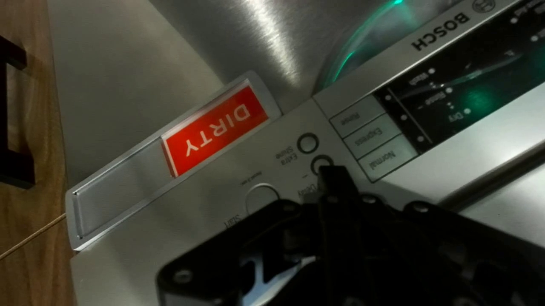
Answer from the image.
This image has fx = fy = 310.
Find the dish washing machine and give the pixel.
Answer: (300, 118)
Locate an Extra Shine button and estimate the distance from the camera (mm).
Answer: (308, 143), 186 mm
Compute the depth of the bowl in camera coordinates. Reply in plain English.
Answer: No bowl in view, so I can't say.
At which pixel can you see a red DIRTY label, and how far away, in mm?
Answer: (214, 131), 221 mm
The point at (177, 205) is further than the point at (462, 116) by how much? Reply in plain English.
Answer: The range offset of the point at (177, 205) beyond the point at (462, 116) is 35 mm.
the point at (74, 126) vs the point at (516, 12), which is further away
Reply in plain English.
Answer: Seen from the camera, of the point at (74, 126) and the point at (516, 12) the further one is the point at (74, 126).
